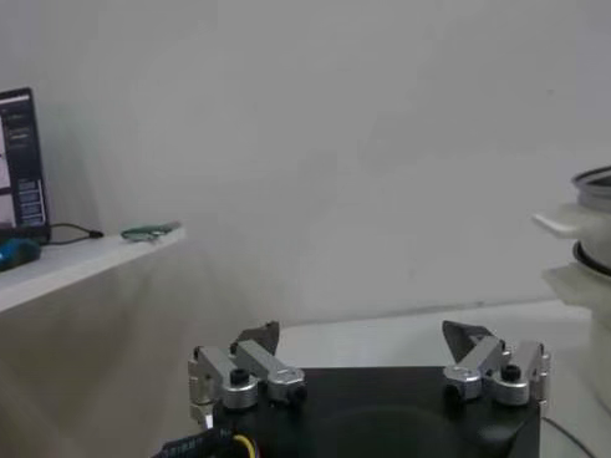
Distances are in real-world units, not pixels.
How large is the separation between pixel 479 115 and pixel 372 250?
0.272 metres

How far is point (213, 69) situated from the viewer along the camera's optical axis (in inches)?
27.12

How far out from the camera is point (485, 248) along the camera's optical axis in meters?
0.640

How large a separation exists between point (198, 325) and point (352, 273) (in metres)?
0.307

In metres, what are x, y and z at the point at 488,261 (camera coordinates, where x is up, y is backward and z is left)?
(-0.054, -0.643, -0.299)

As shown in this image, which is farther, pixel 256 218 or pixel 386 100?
pixel 256 218

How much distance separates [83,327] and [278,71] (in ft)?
1.992

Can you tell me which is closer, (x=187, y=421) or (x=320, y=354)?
(x=320, y=354)

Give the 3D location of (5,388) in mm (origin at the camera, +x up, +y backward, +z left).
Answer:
(-326, -881, 609)

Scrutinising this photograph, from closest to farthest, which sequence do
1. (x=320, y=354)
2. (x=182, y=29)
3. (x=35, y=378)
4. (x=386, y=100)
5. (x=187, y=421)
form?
(x=320, y=354), (x=386, y=100), (x=182, y=29), (x=187, y=421), (x=35, y=378)

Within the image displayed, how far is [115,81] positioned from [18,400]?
673 millimetres

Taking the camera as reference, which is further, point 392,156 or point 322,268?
point 322,268

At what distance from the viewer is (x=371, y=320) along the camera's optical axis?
678 mm

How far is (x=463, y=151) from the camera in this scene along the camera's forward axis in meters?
0.622

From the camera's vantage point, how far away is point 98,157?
761 millimetres

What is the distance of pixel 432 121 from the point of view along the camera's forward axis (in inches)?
24.59

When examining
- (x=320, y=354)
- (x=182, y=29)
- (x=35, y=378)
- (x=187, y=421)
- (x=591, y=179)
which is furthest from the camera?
(x=35, y=378)

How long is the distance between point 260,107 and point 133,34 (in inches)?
9.81

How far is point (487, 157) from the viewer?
2.018 feet

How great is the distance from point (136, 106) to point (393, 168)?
454 millimetres

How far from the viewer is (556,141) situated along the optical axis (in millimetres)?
588

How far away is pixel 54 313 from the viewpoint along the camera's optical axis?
0.830m

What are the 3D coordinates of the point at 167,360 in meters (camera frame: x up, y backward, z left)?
(-0.249, -0.798, 0.261)
